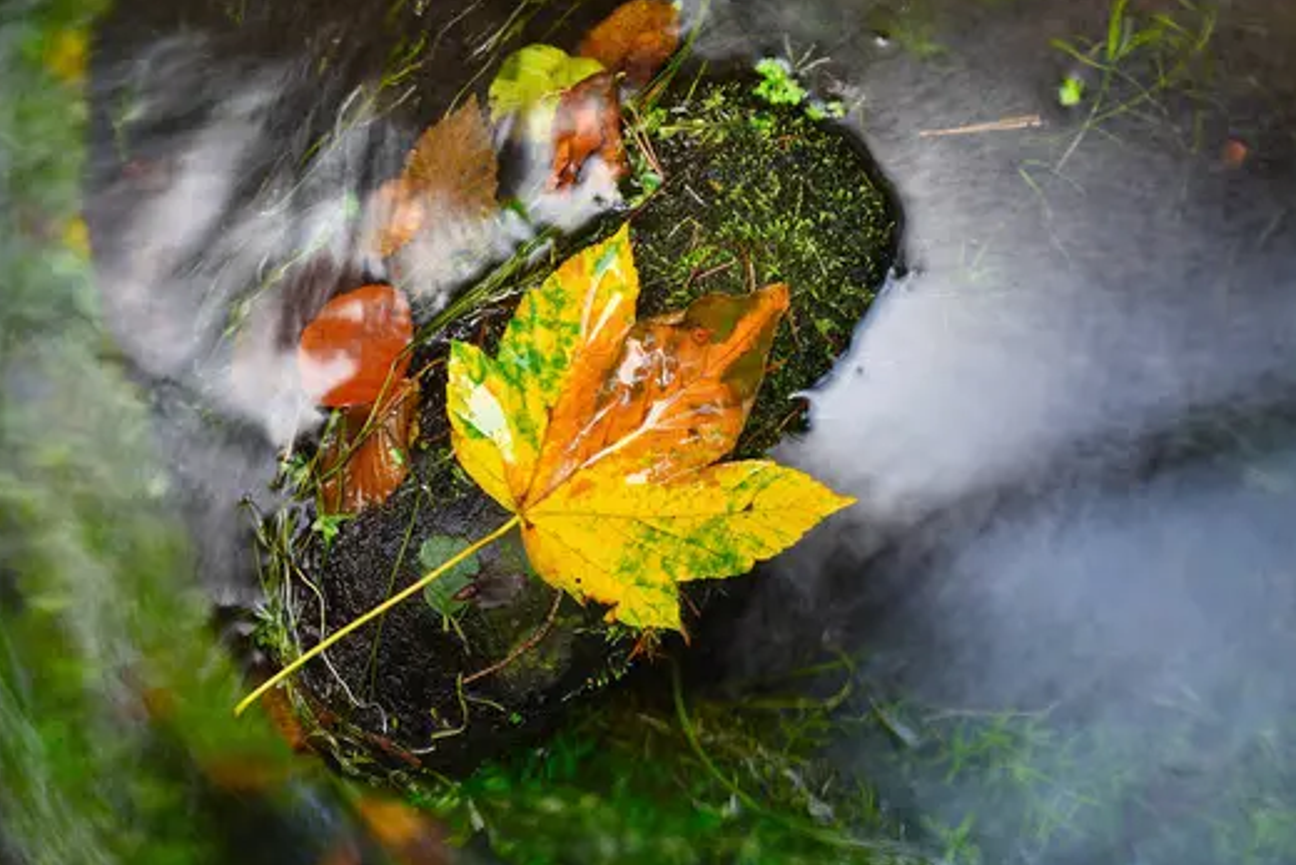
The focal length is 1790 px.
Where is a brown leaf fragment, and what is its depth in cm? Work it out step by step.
Location: (442, 178)
Opposite edges: (377, 248), (487, 123)
Size in the image = √((487 − 377)² + (248 − 123)²) = 167 px
Physical size ≈ 7.5 cm
Depth = focal length × physical size / size in the image = 1790 × 7.5 / 167 = 80.4 cm
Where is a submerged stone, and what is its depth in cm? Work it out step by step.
Location: (502, 609)
Opposite edges: (327, 744), (841, 135)
Size in the image = √((841 − 327)² + (744 − 135)²) = 797 px
Physical size ≈ 34.9 cm
Depth = focal length × physical size / size in the image = 1790 × 34.9 / 797 = 78.4 cm
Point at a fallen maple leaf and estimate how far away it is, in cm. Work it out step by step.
Location: (626, 437)
Opposite edges: (522, 302), (741, 572)
Size in the image = √((741 − 522)² + (572 − 302)²) = 348 px
Physical size ≈ 14.1 cm
Depth = focal length × physical size / size in the image = 1790 × 14.1 / 348 = 72.5 cm
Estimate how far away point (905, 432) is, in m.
0.803
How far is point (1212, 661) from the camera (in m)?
0.787
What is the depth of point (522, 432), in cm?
71.6
